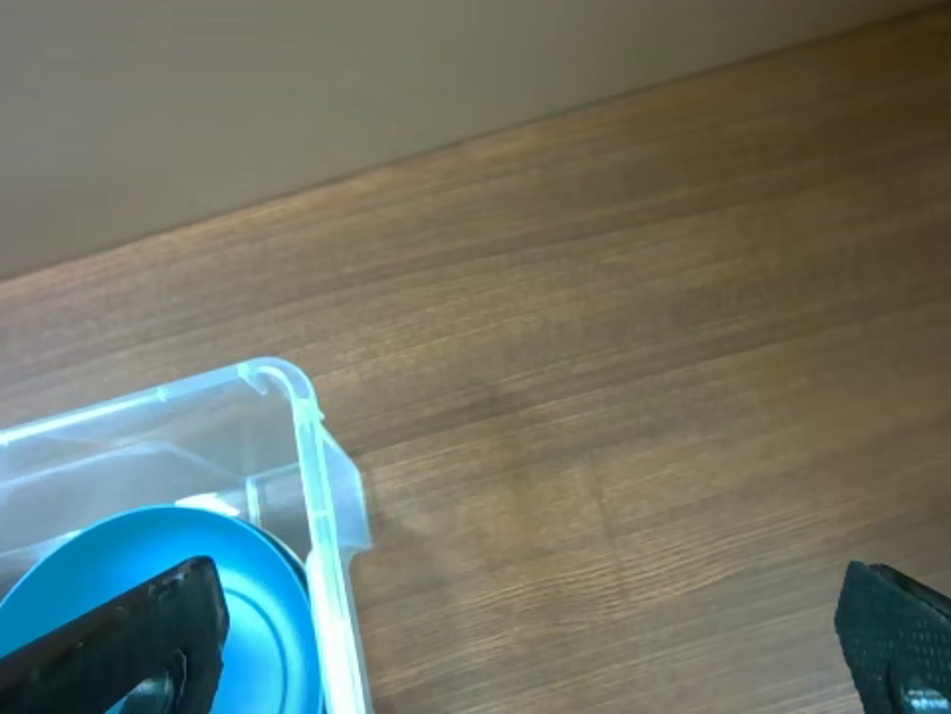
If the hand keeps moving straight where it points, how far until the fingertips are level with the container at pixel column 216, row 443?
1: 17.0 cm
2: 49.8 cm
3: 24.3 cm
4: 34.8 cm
3: 24.3 cm
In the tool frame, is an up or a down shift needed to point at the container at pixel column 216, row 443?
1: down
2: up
1: down
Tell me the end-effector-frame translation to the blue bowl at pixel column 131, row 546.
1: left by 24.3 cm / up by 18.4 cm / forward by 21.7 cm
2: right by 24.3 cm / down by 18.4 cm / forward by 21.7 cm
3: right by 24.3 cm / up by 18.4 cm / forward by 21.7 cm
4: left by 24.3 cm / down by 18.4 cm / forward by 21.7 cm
4: left by 24.3 cm / down by 18.4 cm / forward by 21.7 cm
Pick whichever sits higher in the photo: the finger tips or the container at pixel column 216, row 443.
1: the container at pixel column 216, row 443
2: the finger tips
1: the container at pixel column 216, row 443
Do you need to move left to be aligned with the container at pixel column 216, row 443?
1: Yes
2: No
1: Yes
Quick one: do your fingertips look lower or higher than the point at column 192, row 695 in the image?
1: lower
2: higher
2: higher
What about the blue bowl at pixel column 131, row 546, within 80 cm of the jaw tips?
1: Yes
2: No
1: Yes
